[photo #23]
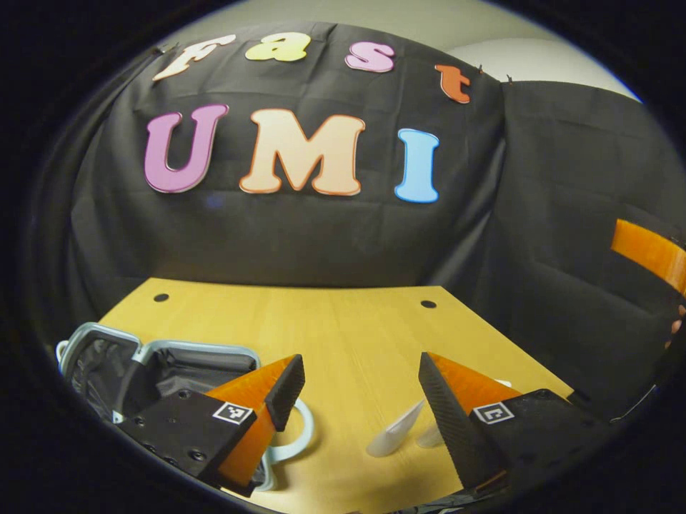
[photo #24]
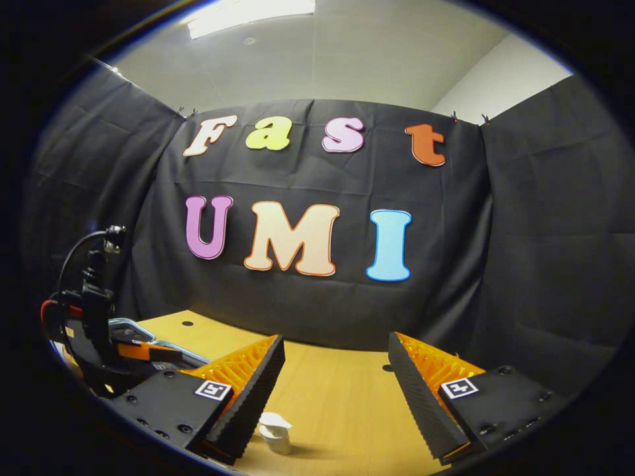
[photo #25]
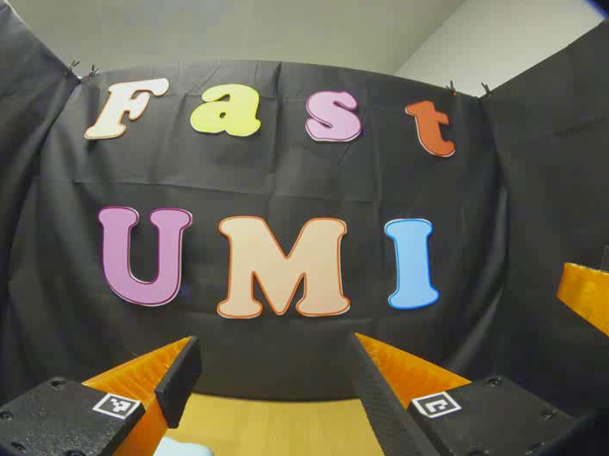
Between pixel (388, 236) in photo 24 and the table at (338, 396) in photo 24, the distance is 69.6 cm.
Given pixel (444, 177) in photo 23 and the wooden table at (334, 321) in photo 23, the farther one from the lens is pixel (444, 177) in photo 23.
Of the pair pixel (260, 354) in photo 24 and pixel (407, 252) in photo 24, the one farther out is pixel (407, 252) in photo 24.
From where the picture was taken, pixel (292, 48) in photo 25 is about 205.1 cm away.
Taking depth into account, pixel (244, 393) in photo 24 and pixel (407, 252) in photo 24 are 83.6 cm apart.
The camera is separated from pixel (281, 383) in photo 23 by 10.0 cm.
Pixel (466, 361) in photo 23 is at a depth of 38.2 cm.
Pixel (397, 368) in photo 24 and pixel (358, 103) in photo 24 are 127.1 cm apart.
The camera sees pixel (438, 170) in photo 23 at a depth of 68.2 cm.
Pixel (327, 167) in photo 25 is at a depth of 76.3 cm.
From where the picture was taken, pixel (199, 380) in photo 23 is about 26.8 cm away.
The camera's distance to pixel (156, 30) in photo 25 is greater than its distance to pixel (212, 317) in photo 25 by 92.2 cm.
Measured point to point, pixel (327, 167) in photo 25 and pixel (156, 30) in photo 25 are 235.1 cm apart.
